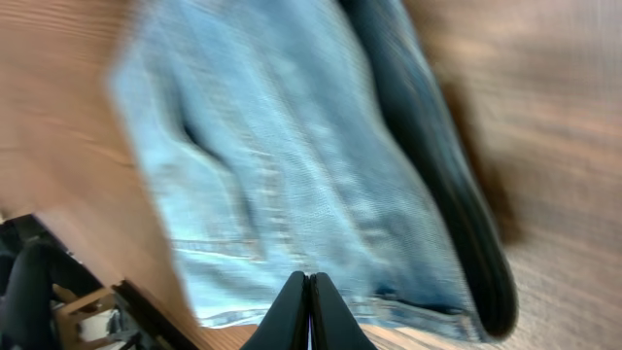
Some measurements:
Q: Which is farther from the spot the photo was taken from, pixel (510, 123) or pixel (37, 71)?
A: Pixel (37, 71) lies farther out.
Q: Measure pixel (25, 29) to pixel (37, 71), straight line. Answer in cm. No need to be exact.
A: About 6 cm.
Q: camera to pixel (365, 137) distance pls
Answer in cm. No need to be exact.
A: Maybe 16 cm.
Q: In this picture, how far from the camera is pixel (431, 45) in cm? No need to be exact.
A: Roughly 15 cm.
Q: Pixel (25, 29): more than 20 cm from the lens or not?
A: yep
